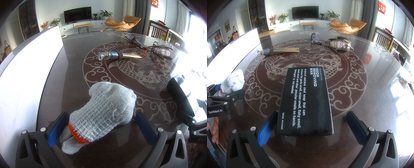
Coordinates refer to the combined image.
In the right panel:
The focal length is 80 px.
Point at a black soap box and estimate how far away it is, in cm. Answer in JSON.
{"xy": [306, 102], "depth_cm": 9.8}
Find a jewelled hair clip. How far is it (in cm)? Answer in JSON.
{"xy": [339, 43], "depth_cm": 21.2}
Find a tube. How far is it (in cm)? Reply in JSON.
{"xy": [278, 51], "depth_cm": 21.8}
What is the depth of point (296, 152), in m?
0.084
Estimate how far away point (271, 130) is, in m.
0.088
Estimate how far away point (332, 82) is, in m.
0.157
